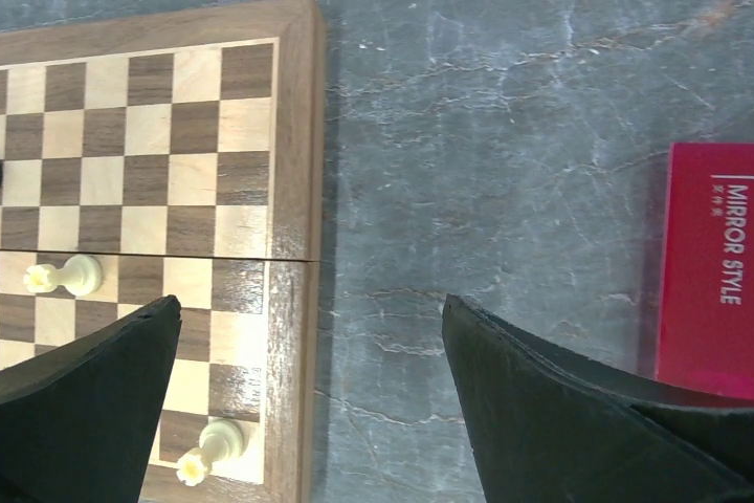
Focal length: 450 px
Forward gap along the approach axis between gripper tips and the red cover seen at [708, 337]?
A: 2cm B: 4cm

A: 2cm

On which side, left or right, of the fingers is the red cover?
A: right B: left

A: right

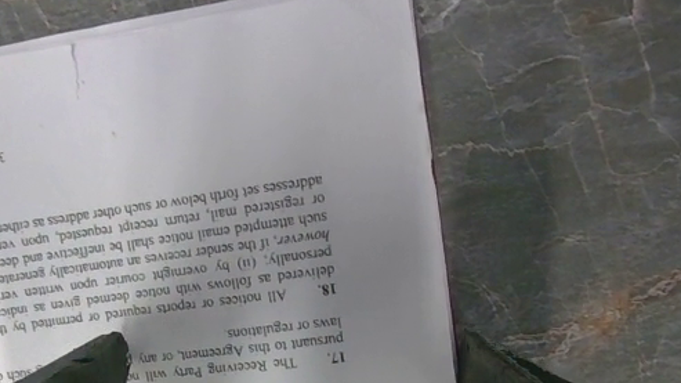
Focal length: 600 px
Forward gap along the approach axis between gripper tips and the paper seen at [158, 184]? Roughly is fine.

3cm.

On which side, left or right, of the fingers is the paper seen at [158, 184]?
A: left B: right

A: left

